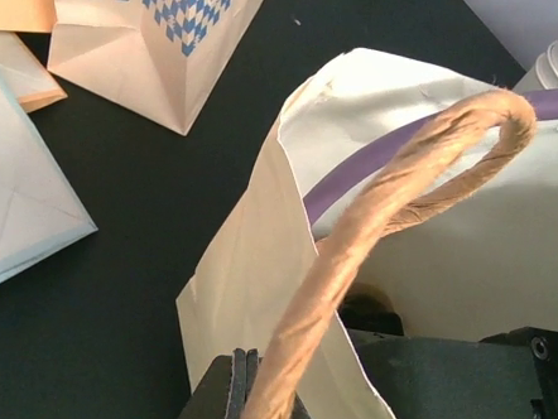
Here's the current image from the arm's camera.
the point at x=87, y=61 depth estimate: 18.0 inches
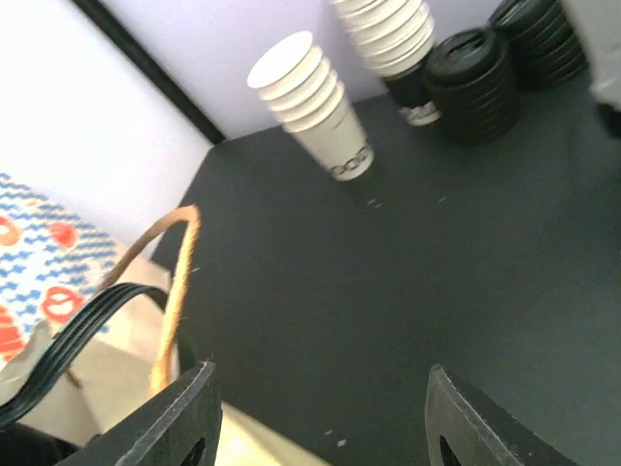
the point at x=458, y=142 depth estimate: 20.1 inches
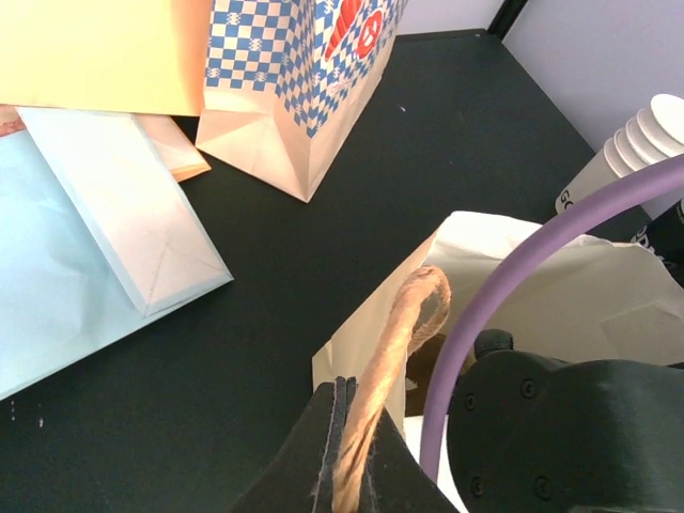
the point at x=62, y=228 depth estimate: 14.5 inches
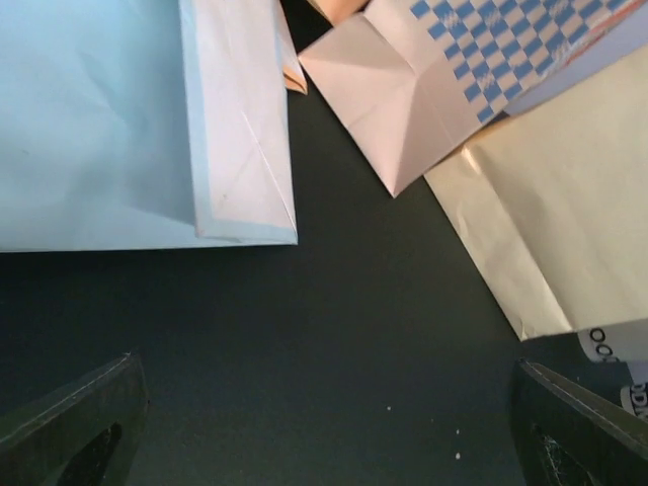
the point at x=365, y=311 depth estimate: 11.5 inches
